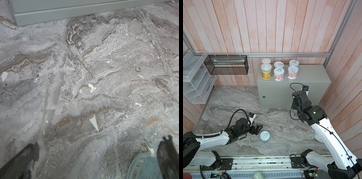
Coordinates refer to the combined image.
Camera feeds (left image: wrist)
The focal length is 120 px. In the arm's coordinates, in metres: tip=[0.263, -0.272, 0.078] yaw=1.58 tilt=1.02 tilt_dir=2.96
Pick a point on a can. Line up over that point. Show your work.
Can: at (144, 171)
Going straight down, the gripper lands at: (78, 152)
Error right in the image ≈ 0.069 m
Error up in the image ≈ -0.019 m
Image right, in the arm's axes = (cos(yaw), sin(yaw)) = (cos(1.58), sin(1.58)) = (-0.009, 1.000)
Image up, in the arm's axes = (-sin(yaw), cos(yaw)) = (-1.000, -0.009)
Move = error right × image right + error up × image up = 0.069 × (-0.009, 1.000) + (-0.019) × (-1.000, -0.009) = (0.018, 0.069) m
Goal = tip + move = (0.263, -0.272) + (0.018, 0.069) = (0.281, -0.203) m
Length of the move = √(0.018² + 0.069²) = 0.071 m
Lined up before the move (within 0.02 m)? 0.071 ≥ 0.02, so no
